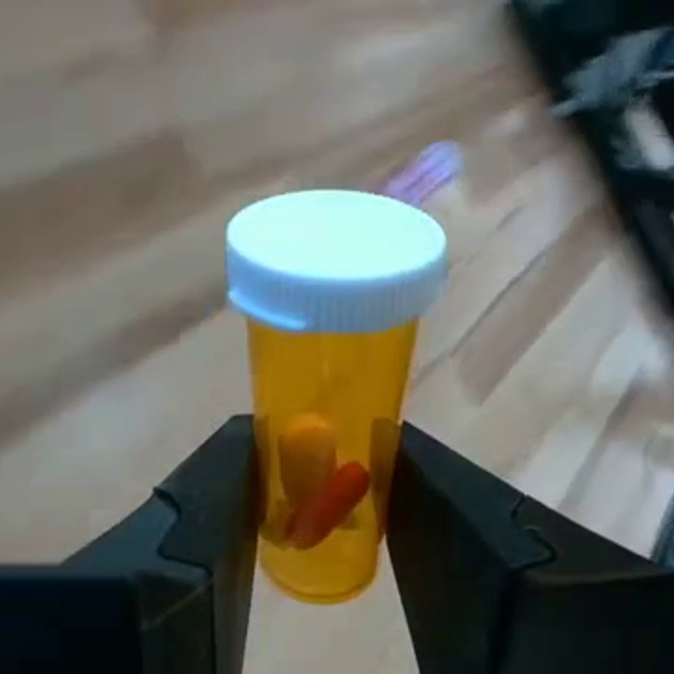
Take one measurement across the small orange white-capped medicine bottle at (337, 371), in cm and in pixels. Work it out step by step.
Physical span ≈ 6.6 cm
Opposite edges: (337, 191), (337, 601)
Span in the image = 601 − 191 = 410 px
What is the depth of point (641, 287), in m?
0.540
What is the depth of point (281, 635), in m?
0.264
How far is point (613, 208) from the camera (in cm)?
54.6
